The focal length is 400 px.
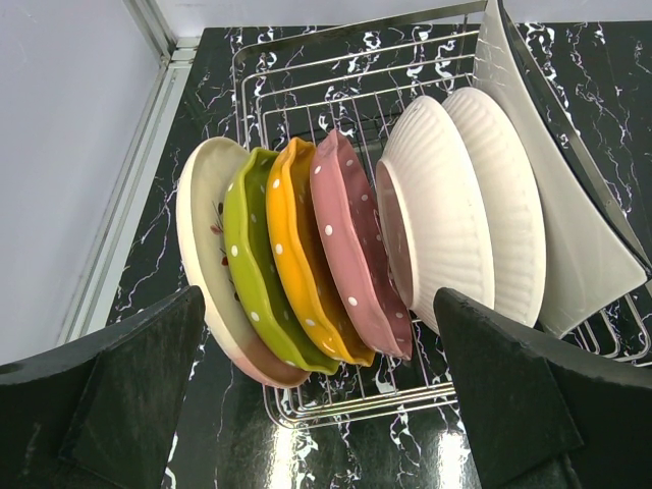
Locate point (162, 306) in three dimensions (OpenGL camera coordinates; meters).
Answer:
(-0.050, -0.017, -0.119)

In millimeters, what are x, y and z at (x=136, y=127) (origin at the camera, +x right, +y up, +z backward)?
(-290, 182, -596)

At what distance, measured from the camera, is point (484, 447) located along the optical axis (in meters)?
0.10

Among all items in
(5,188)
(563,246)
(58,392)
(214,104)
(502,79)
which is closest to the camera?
(58,392)

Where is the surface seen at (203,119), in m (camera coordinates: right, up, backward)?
(-0.174, 0.180, -0.555)

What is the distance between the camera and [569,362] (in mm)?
78

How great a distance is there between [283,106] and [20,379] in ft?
1.75

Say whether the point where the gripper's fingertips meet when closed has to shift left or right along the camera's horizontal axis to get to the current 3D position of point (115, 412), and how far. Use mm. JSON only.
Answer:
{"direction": "left", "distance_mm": 44}

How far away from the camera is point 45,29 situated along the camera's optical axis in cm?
44.1

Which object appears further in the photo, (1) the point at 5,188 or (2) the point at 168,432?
(1) the point at 5,188

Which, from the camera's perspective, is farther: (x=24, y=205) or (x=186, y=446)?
(x=24, y=205)

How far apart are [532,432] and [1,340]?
517 mm

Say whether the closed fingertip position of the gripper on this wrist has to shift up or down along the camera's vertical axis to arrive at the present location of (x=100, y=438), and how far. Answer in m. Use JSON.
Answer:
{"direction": "down", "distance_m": 0.020}

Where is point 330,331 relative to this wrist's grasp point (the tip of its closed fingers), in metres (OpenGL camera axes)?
(0.004, -0.036, -0.113)

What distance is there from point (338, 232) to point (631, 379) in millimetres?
190

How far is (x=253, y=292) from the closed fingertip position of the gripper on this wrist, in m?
0.11

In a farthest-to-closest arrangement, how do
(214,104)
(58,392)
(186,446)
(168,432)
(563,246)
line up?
(214,104) > (186,446) > (563,246) > (168,432) > (58,392)

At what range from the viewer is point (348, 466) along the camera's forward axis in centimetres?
36.2

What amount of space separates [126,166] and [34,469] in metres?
0.58

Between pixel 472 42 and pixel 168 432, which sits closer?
pixel 168 432

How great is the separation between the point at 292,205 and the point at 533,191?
0.14m

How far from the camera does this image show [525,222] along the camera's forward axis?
8.94 inches

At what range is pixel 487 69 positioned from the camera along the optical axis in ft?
0.87

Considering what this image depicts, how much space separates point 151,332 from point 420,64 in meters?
0.56

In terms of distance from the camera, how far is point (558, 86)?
0.52m

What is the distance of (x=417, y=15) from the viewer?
0.58 metres

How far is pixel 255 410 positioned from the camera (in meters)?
0.39
